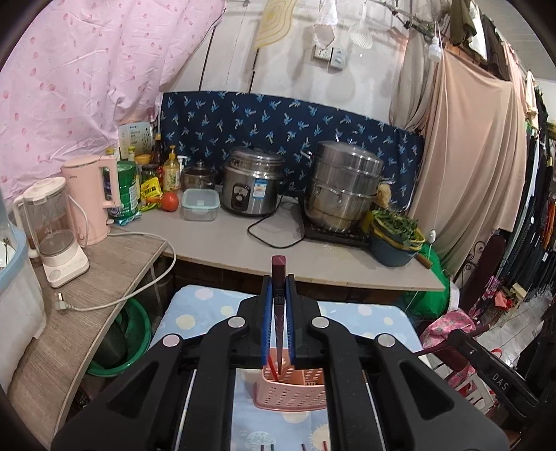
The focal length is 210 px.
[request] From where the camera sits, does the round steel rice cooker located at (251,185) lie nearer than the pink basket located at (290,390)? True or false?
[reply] False.
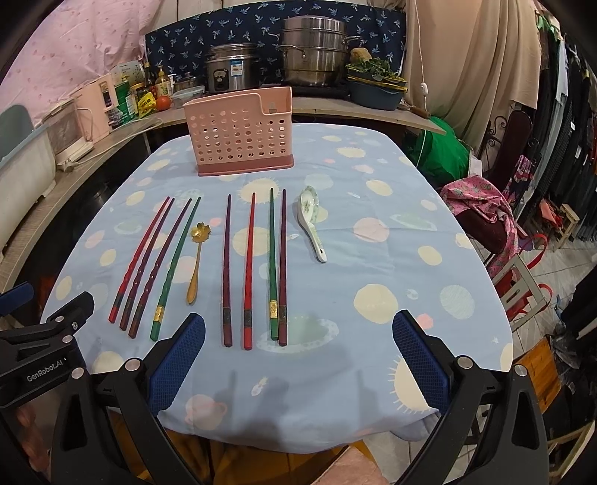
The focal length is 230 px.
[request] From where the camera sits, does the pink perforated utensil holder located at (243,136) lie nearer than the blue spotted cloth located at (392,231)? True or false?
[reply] False.
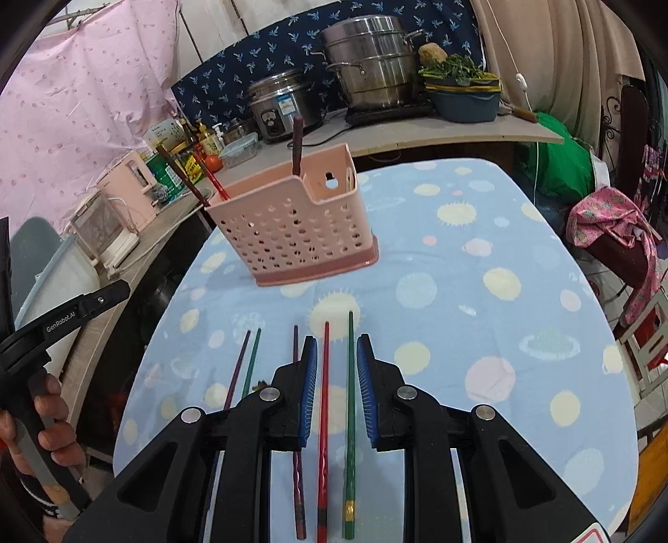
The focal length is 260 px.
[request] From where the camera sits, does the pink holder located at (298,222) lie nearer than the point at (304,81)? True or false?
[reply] True.
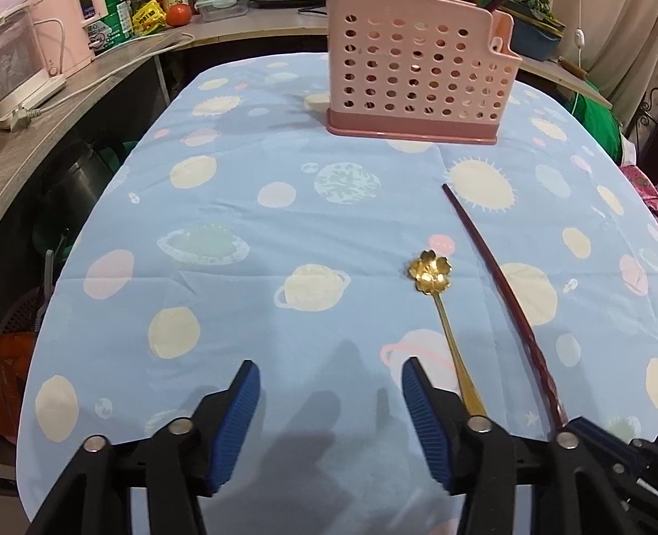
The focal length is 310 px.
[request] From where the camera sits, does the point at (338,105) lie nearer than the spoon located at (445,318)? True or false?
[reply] False.
